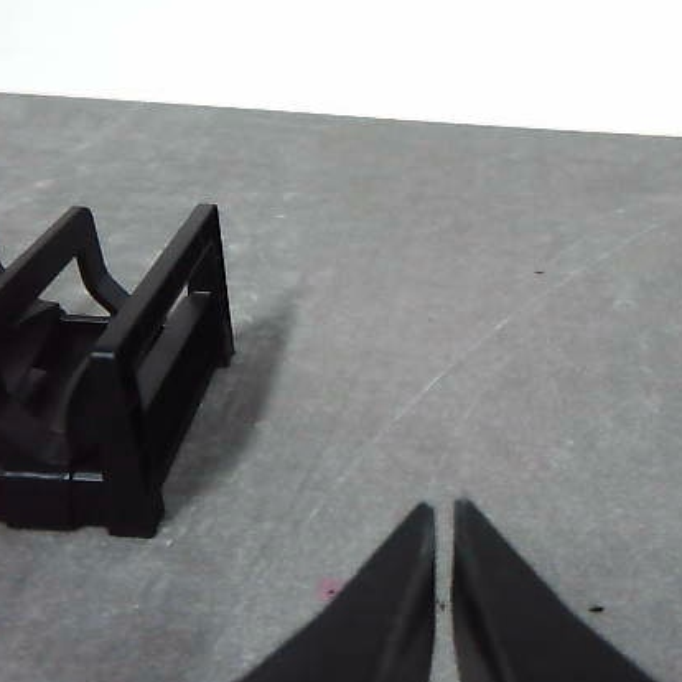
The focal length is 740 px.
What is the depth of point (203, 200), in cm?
51.2
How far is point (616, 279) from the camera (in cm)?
45.5
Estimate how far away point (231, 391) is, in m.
0.34
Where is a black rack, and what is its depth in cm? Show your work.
Pixel: (45, 415)
Edge pixels: (63, 528), (67, 212)
Apparent size = sqrt((67 - 63)**2 + (528 - 212)**2) = 316 px
Physical size ~ 12.7 cm
Depth = focal length * physical size / apparent size = 740 * 12.7 / 316 = 29.7 cm
